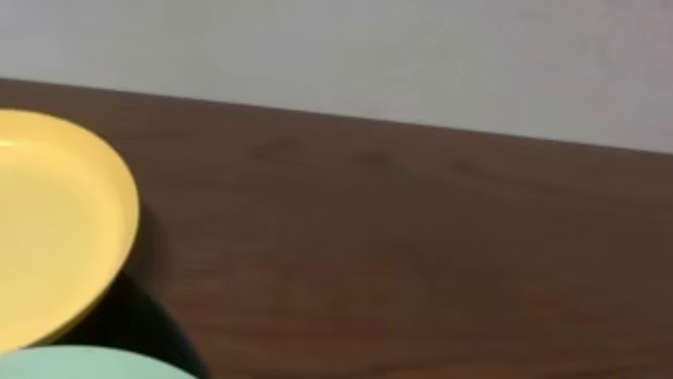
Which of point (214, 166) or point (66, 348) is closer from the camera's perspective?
point (66, 348)

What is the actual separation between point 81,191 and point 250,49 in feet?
0.862

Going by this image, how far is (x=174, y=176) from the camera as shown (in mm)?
485

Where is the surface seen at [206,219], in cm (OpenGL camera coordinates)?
(-8.6, -1.9, -44.6)

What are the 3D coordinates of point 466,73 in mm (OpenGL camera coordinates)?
(111, 102, -624)

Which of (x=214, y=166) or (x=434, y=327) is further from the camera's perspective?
(x=214, y=166)

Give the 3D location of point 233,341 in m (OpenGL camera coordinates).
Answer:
(-0.054, -0.079, -0.350)

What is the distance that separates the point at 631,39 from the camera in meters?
0.624

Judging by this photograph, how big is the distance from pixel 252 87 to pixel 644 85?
13.65 inches

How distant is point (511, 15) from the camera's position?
0.603 metres

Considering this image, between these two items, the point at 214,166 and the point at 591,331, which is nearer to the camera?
the point at 591,331

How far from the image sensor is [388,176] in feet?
1.787

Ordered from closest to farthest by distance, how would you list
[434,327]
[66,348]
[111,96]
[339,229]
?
1. [66,348]
2. [434,327]
3. [339,229]
4. [111,96]

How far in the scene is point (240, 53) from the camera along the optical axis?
1.945 feet

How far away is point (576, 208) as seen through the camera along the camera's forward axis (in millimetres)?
555

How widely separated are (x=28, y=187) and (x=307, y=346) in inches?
7.10

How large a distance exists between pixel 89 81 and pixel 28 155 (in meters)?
0.222

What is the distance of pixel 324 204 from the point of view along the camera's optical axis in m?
0.491

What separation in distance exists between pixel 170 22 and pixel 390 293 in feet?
1.018

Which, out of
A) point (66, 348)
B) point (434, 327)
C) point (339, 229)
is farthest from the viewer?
point (339, 229)

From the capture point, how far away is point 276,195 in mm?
487

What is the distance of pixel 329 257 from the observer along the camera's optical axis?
0.435 m

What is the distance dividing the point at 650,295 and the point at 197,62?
388mm
